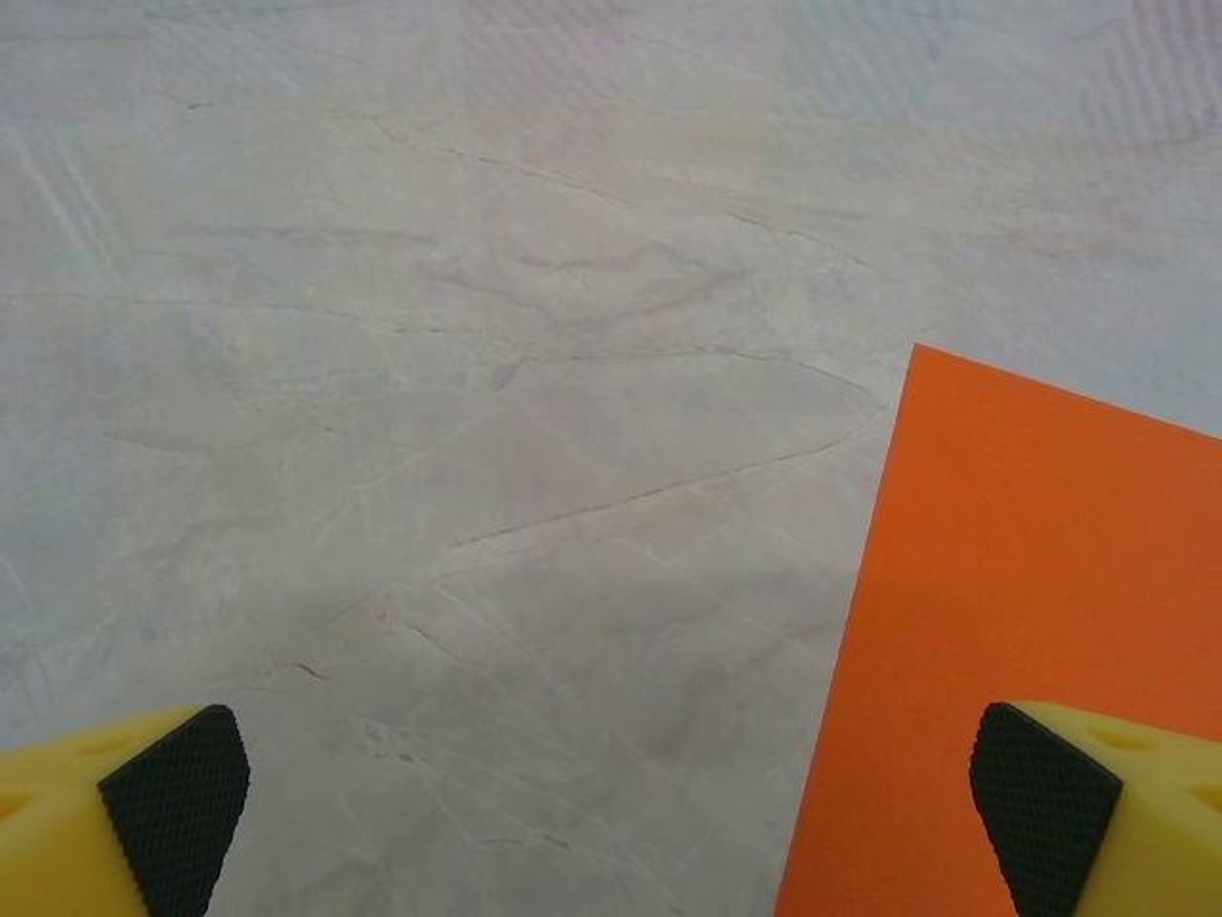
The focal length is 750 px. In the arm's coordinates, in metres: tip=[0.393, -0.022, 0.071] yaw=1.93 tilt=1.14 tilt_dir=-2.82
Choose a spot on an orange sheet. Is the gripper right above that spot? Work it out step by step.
Orange sheet: at (1041, 633)
Going straight down, the gripper lands at: (584, 846)
Error right in the picture ≈ 0.101 m
Error up in the picture ≈ 0.042 m
Picture right, in the arm's axes = (cos(yaw), sin(yaw)) = (cos(1.93), sin(1.93)) = (-0.352, 0.936)
Picture up, in the arm's axes = (-sin(yaw), cos(yaw)) = (-0.936, -0.352)
Move = error right × picture right + error up × picture up = 0.101 × (-0.352, 0.936) + 0.042 × (-0.936, -0.352) = (-0.075, 0.080) m
Target = tip + move = (0.393, -0.022) + (-0.075, 0.080) = (0.318, 0.058) m
Distance to move = √((-0.075)² + 0.080²) = 0.110 m
Lined up (within 0.02 m)? 0.110 ≥ 0.02, so no
